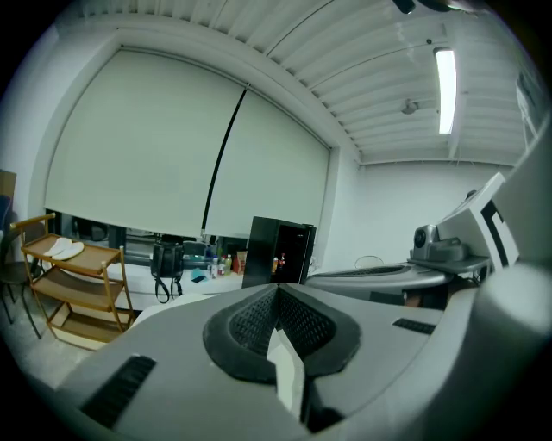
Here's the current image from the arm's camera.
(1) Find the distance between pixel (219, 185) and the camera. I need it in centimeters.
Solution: approximately 110.5 cm
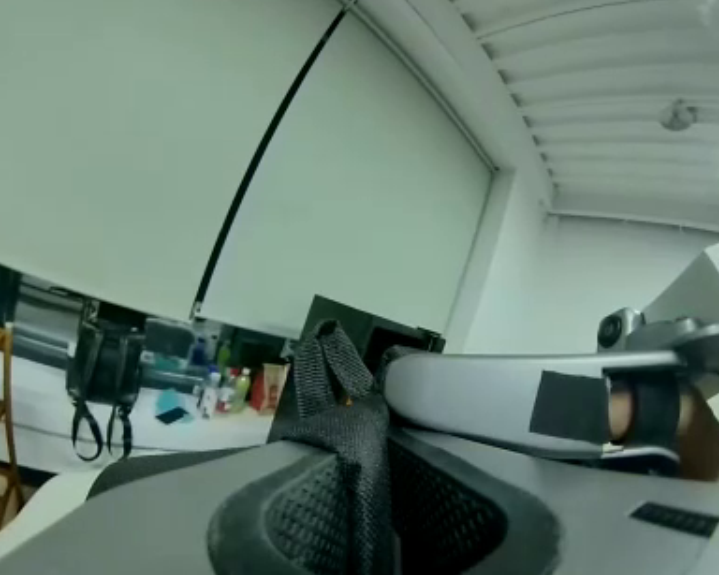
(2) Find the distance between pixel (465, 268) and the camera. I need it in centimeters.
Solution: approximately 212.7 cm
